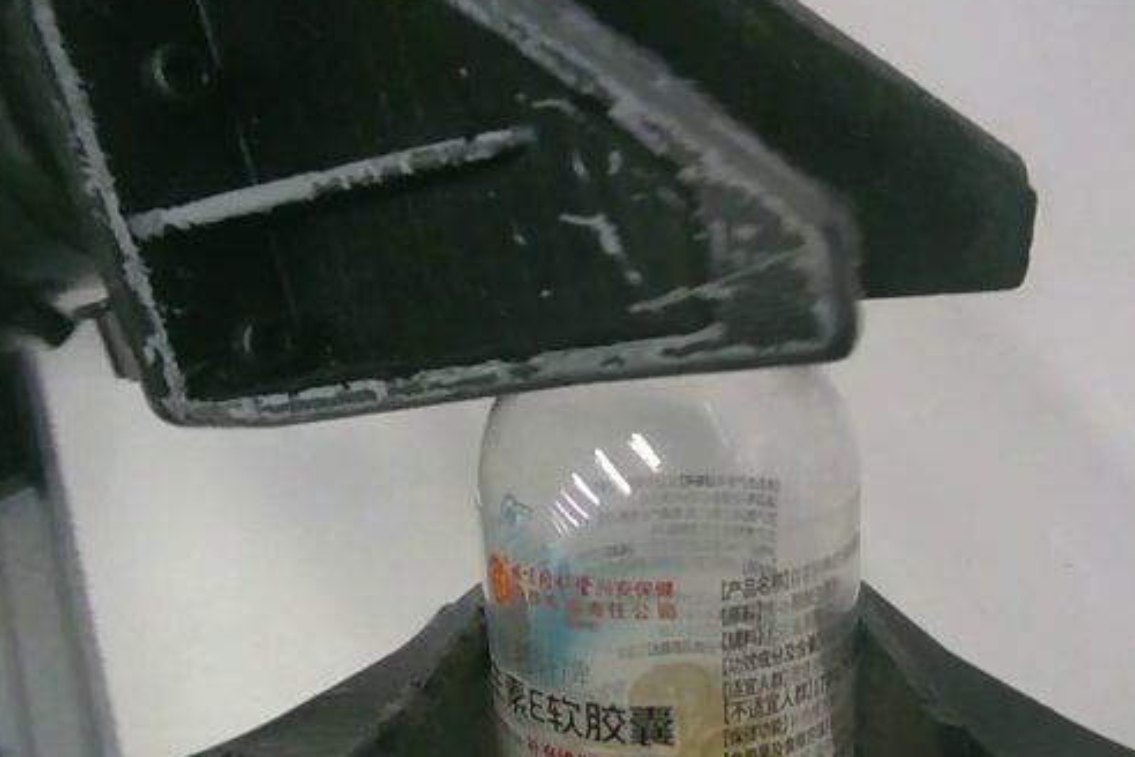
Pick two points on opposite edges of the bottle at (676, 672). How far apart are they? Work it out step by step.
True span ≈ 4.6 cm
Edge pixels: (494, 686), (853, 660)
Span in the image = √((853 − 494)² + (686 − 660)²) = 360 px
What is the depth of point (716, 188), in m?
0.076
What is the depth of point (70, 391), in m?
0.504
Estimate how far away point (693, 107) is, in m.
0.078
